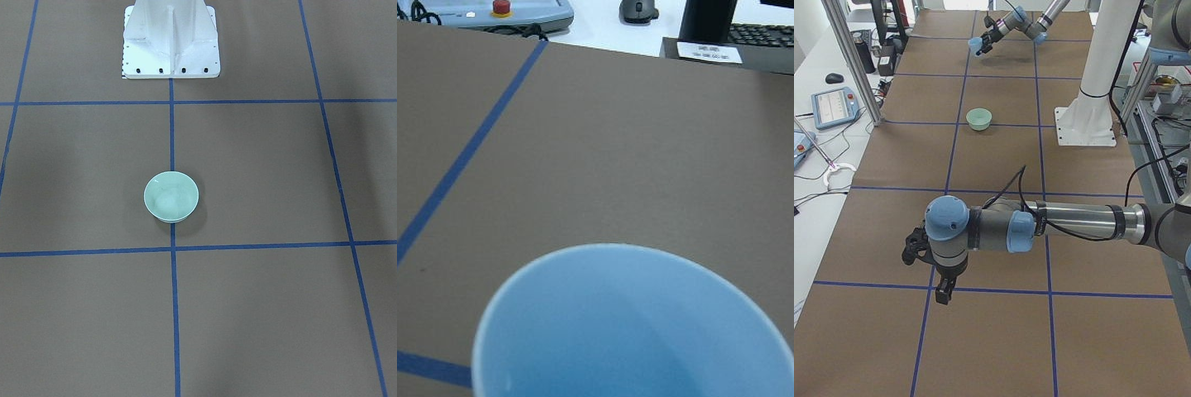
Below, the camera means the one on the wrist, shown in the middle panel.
Relative to the camera, the cup at <641, 356> sits at a depth of 0.171 m.
Straight-line distance, the cup at <641, 356> to the spot at <651, 302>: 0.020 m.
Comparing the spot at <501, 107> with the spot at <686, 255>, the object at greater depth is the spot at <501, 107>.
From where the picture was taken, the spot at <546, 207> is about 0.335 m away.
